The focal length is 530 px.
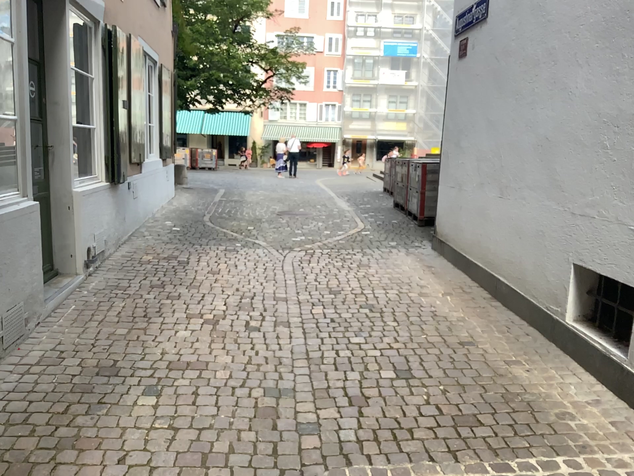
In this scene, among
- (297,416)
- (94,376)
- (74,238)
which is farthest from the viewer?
(74,238)

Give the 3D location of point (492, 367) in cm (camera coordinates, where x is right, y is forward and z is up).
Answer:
(108, 317, -77)

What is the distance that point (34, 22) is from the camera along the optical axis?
152 inches

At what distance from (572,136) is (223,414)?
2697mm

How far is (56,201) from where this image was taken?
167 inches

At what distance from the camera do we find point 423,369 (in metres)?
3.12

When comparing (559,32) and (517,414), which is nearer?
(517,414)

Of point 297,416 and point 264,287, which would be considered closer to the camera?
point 297,416

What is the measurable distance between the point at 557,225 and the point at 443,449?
188 cm

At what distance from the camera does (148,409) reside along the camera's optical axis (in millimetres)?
2576

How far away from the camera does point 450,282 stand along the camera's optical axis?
498 cm

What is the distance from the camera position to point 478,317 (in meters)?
4.02

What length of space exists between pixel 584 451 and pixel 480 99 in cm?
344

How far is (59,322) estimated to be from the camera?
3600 millimetres

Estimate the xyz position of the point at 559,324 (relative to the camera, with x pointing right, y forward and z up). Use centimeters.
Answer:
(161, 345, -56)

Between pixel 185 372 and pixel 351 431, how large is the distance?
3.42 ft

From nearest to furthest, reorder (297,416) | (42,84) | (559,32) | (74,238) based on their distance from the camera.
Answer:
(297,416)
(559,32)
(42,84)
(74,238)

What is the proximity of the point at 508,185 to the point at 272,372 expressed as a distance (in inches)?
97.5

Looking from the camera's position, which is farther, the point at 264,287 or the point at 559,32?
the point at 264,287

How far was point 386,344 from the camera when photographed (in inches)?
137

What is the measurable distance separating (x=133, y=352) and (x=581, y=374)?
266 centimetres

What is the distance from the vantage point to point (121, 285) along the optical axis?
4496mm

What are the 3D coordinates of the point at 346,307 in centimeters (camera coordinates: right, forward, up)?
(28, 421, -55)
